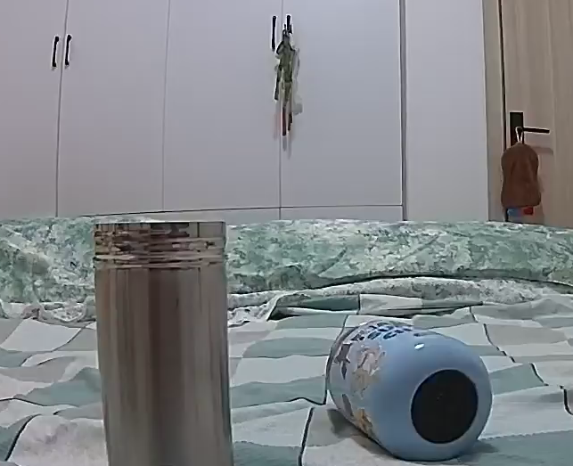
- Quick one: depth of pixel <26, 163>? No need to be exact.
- I'd estimate 253cm.
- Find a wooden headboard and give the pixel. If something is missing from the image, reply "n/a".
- n/a
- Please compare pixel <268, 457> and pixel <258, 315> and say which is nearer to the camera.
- Should be pixel <268, 457>.
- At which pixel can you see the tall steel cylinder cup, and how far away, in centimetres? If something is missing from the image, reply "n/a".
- <165, 369>, 29cm
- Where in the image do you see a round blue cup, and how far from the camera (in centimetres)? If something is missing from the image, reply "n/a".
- <408, 387>, 38cm
